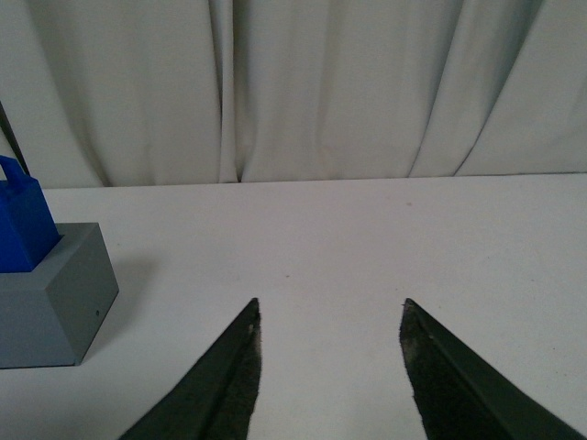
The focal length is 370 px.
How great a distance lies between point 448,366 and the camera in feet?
0.24

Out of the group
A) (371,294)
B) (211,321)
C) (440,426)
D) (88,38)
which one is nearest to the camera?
(440,426)

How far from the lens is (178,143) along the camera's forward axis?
555mm

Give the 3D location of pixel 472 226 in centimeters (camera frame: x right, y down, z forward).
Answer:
(24.2, 0.3, 49.1)

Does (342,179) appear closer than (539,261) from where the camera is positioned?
No

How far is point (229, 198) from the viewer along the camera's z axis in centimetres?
56.6

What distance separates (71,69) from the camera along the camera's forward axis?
485mm

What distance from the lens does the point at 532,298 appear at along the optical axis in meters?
0.37

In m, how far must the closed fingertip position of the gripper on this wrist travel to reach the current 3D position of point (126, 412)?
0.24

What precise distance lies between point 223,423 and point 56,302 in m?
0.26

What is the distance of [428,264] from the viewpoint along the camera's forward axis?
1.373 ft

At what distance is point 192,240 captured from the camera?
0.46 m

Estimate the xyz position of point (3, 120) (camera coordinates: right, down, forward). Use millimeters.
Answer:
(-420, -150, 522)

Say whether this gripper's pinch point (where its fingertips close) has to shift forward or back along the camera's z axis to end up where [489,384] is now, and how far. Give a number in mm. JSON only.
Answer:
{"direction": "back", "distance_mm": 33}

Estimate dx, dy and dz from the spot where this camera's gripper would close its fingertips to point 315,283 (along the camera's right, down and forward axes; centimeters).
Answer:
(1.5, 4.1, 28.8)

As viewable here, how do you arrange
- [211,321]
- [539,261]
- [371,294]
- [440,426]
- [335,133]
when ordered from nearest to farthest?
[440,426], [211,321], [371,294], [539,261], [335,133]

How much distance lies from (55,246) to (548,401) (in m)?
0.41

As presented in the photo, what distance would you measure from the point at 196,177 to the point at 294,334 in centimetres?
36.1

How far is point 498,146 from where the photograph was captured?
593 millimetres

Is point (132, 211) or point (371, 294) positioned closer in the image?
point (371, 294)

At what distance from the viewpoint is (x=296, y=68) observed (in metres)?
0.49

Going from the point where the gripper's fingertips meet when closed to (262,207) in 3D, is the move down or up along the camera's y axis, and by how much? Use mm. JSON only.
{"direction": "up", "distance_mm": 47}

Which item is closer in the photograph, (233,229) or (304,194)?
(233,229)

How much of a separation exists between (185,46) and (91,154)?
0.23m

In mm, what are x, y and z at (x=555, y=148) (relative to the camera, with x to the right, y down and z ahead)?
(438, -128, 606)

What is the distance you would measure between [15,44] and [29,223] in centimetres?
31.8

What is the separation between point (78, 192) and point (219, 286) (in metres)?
0.36
